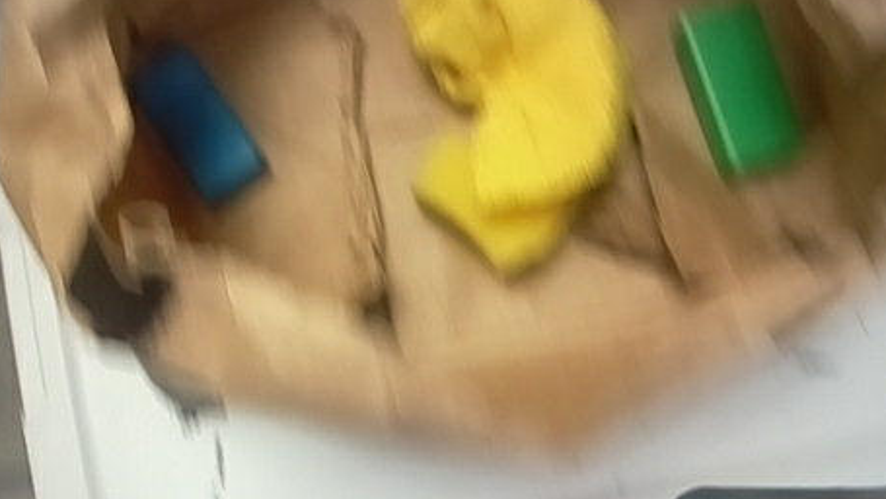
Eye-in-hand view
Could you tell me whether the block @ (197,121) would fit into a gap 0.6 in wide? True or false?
False.

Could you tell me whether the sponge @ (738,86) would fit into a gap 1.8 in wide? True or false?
True.

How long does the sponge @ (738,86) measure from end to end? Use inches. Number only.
2.6

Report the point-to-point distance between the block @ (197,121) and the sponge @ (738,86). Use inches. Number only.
8.2

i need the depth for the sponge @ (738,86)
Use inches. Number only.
9.0

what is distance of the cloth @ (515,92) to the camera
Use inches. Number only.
9.6

